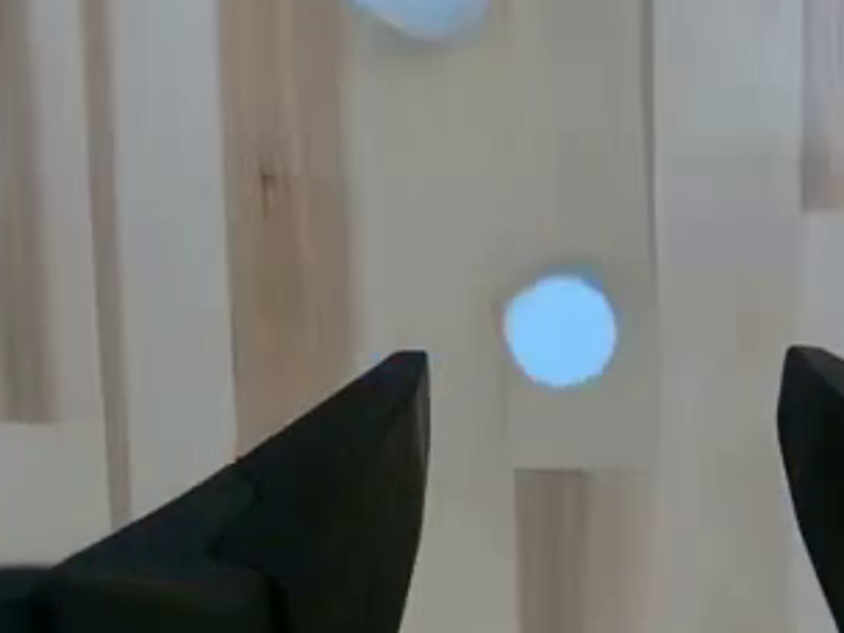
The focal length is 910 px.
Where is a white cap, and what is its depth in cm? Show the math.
Location: (559, 323)
Edges: (503, 331), (614, 331)
Span in pixels = 614 - 503 = 111 px
Physical span ≈ 2.7 cm
Depth = focal length × physical span / span in pixels = 910 × 2.7 / 111 = 22.1 cm
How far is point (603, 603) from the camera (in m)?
0.29
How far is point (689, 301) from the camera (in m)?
0.28
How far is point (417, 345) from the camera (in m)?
0.29
